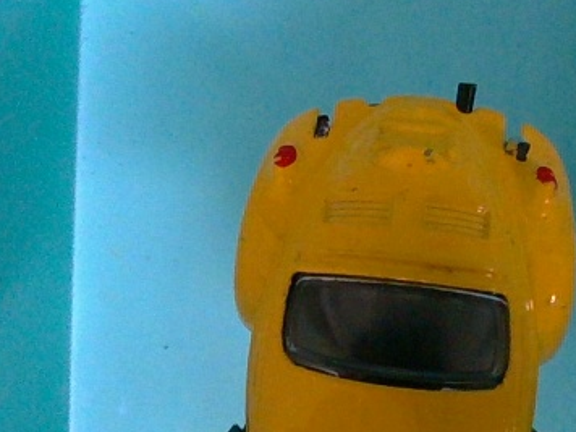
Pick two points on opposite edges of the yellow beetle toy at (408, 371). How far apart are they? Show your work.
True size ≈ 3.5 cm
Edge pixels: (248, 371), (537, 371)
Size in the image = 537 - 248 = 289 px
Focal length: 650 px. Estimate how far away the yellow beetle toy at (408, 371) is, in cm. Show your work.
Depth = focal length * true size / size in the image = 650 * 3.5 / 289 = 7.9 cm
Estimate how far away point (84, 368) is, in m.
0.174
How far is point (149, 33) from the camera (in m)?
0.170
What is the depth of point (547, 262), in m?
0.082
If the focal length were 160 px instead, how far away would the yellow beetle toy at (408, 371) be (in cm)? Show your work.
Depth = focal length * true size / size in the image = 160 * 3.5 / 289 = 1.9 cm
